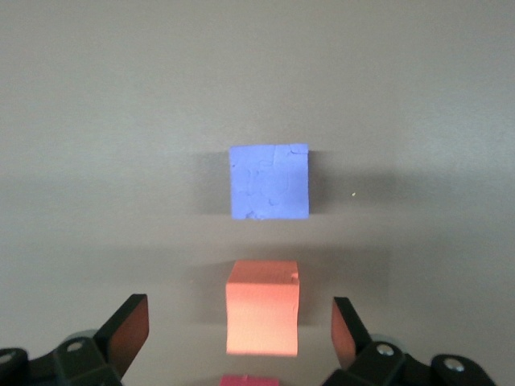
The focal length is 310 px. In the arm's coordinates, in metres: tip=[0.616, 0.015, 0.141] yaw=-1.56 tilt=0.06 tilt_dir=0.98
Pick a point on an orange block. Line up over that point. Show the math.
Orange block: pixel (261, 287)
Going straight down, the gripper lands at: (257, 251)
Offset right in the image ≈ 0.007 m
Offset up in the image ≈ -0.017 m
Image right, in the arm's axes = (cos(yaw), sin(yaw)) = (cos(-1.56), sin(-1.56)) = (0.011, -1.000)
Image up, in the arm's axes = (-sin(yaw), cos(yaw)) = (1.000, 0.011)
Move = offset right · image right + offset up · image up = 0.007 · (0.011, -1.000) + (-0.017) · (1.000, 0.011) = (-0.017, -0.007) m
Goal = tip + move = (0.616, 0.015) + (-0.017, -0.007) = (0.599, 0.008) m
Length of the move = √((-0.017)² + (-0.007)²) = 0.018 m
Lined up already (within 0.02 m)? 0.018 < 0.02, so yes
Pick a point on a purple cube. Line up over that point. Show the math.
Purple cube: pixel (269, 173)
Going straight down, the gripper lands at: (257, 251)
Offset right in the image ≈ 0.014 m
Offset up in the image ≈ 0.076 m
Image right, in the arm's axes = (cos(yaw), sin(yaw)) = (cos(-1.56), sin(-1.56)) = (0.011, -1.000)
Image up, in the arm's axes = (-sin(yaw), cos(yaw)) = (1.000, 0.011)
Move = offset right · image right + offset up · image up = 0.014 · (0.011, -1.000) + 0.076 · (1.000, 0.011) = (0.076, -0.013) m
Goal = tip + move = (0.616, 0.015) + (0.076, -0.013) = (0.692, 0.002) m
Length of the move = √(0.076² + (-0.013)²) = 0.077 m
Lined up already (within 0.02 m)? 0.077 ≥ 0.02, so no
